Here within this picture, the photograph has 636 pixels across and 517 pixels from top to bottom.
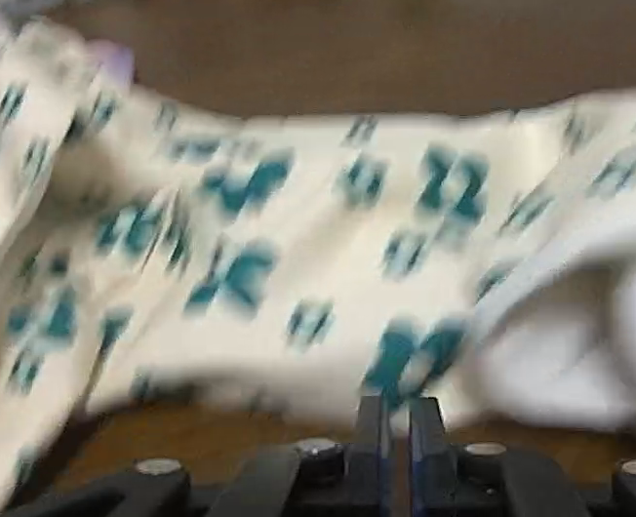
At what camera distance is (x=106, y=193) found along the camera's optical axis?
30.0cm

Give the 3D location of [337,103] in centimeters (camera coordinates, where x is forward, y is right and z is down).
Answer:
(39.0, 1.0, -8.4)

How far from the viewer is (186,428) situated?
0.228 meters

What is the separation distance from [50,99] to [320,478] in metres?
0.211

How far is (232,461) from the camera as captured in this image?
0.216 metres

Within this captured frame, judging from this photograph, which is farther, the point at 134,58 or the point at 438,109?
the point at 134,58

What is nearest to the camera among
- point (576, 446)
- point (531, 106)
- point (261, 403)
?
point (576, 446)

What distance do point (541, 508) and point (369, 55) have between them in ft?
1.281

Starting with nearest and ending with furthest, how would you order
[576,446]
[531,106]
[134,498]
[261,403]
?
[134,498], [576,446], [261,403], [531,106]

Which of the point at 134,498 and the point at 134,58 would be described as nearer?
the point at 134,498

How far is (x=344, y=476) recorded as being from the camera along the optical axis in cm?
10.6

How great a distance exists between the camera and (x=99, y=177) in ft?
0.978

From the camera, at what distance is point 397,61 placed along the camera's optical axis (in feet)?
1.408

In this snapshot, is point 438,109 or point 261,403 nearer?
point 261,403

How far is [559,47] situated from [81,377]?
35.0cm

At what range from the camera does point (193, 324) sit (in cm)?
24.3

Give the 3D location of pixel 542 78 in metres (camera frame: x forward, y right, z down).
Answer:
(0.395, 0.127, -0.103)

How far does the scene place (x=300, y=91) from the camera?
40.9 centimetres

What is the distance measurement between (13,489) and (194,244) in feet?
0.386

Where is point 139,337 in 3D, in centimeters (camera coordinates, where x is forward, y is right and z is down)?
(24.3, -6.1, 2.7)

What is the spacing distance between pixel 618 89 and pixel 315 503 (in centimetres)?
35.0

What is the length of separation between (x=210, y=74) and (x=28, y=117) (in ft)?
0.659

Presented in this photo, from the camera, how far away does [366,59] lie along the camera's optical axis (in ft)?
1.433
